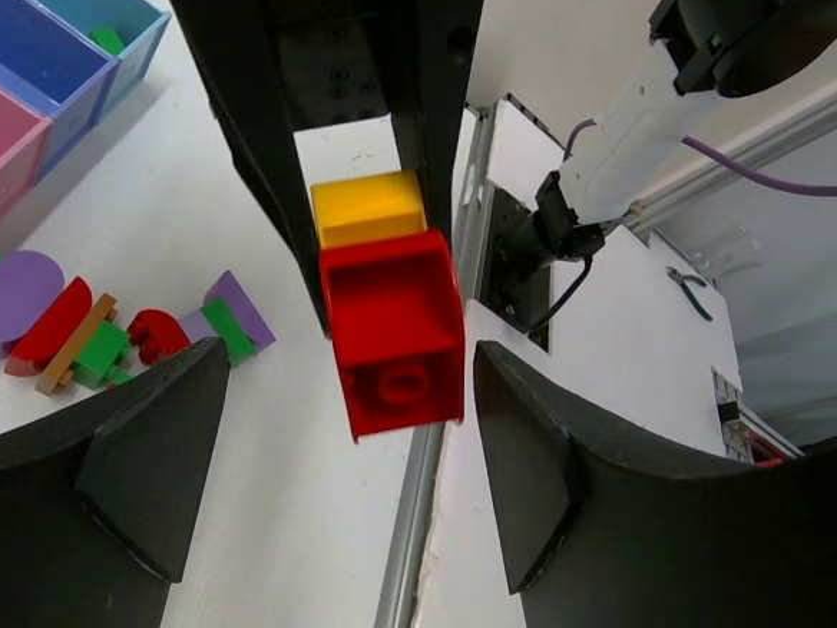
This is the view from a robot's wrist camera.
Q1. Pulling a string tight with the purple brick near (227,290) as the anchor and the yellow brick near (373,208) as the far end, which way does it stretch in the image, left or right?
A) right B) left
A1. A

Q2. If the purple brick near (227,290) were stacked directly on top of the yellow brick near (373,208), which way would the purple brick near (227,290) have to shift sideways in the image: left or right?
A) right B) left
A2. A

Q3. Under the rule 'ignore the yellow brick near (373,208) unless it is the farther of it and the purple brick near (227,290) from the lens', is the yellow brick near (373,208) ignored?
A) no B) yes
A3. B

